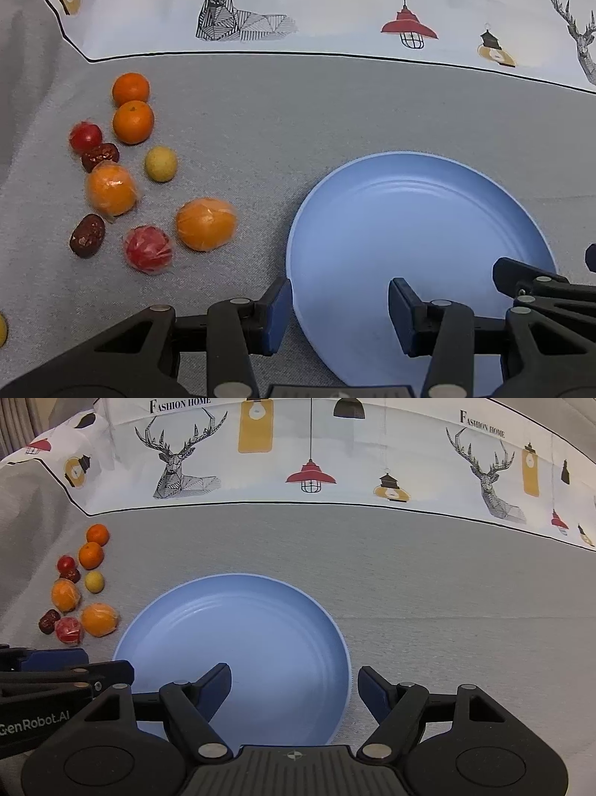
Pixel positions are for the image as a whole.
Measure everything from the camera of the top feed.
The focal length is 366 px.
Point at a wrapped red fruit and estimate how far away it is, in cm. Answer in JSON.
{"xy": [148, 250], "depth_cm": 20.0}
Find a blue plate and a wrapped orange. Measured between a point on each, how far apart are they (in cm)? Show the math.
Blue plate: pixel (402, 212), depth ≈ 27.3 cm
Wrapped orange: pixel (206, 224), depth ≈ 21.8 cm
Offset in the image plane ≈ 13.1 cm
Depth offset = 27.3 − 21.8 = 5.5 cm
Straight-line distance = √(offset in the image plane² + depth offset²) = √(13.1² + 5.5²) = 14.2 cm
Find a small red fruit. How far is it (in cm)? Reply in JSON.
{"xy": [85, 138], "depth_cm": 24.5}
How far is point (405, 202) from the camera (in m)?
0.28
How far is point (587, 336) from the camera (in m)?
0.09
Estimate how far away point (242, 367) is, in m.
0.07
